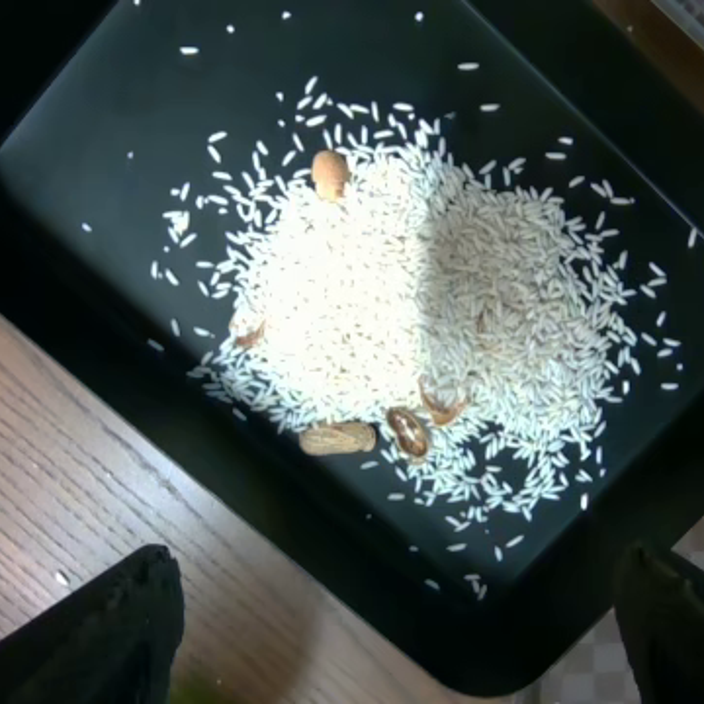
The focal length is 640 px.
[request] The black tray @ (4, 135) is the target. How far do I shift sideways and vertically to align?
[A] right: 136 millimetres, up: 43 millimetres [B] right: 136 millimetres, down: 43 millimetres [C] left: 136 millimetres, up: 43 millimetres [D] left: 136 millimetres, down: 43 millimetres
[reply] C
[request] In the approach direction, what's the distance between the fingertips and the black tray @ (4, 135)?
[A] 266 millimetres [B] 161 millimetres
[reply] B
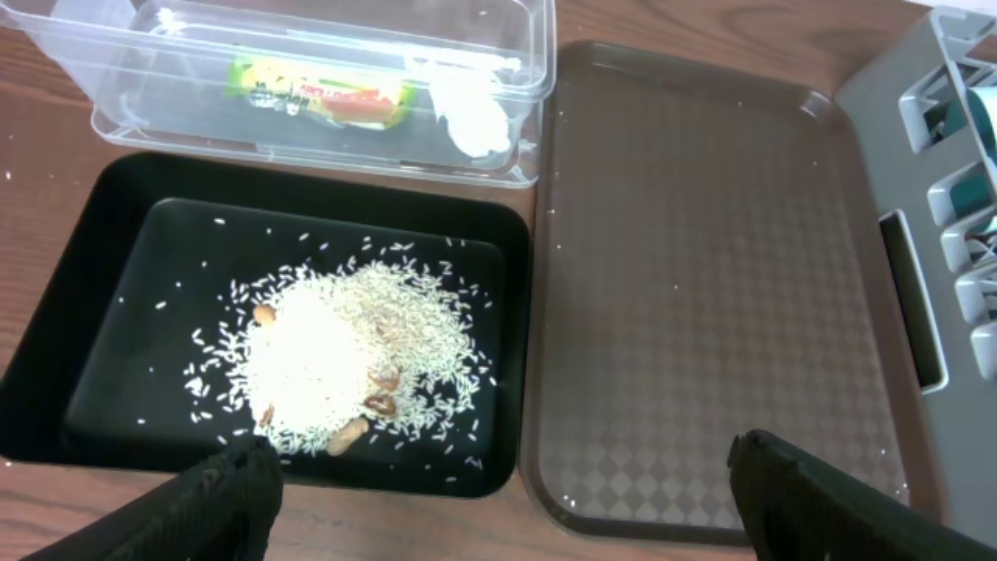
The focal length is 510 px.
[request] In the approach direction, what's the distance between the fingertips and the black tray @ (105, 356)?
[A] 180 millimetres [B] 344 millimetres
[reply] A
